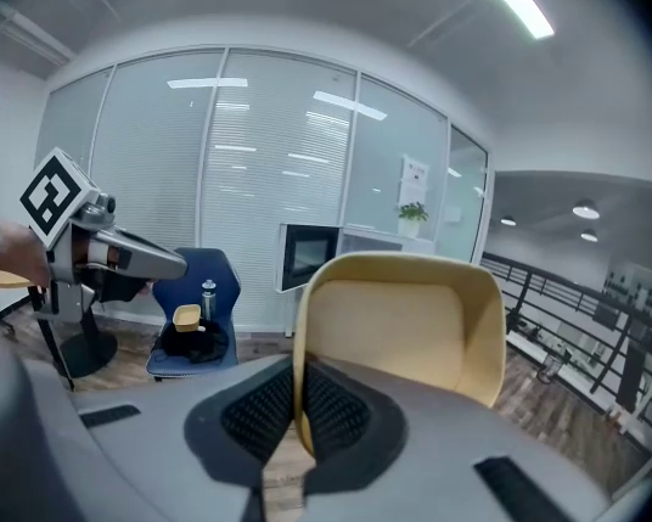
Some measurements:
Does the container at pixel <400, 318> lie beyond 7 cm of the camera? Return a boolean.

true

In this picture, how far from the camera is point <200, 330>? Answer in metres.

approximately 0.674 m

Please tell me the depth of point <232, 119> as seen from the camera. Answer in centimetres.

approximately 102.6 cm

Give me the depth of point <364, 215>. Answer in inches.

approximately 60.0 in

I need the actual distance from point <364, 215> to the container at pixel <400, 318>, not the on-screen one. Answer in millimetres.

approximately 1462 mm

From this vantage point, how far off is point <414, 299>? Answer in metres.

approximately 0.153 m

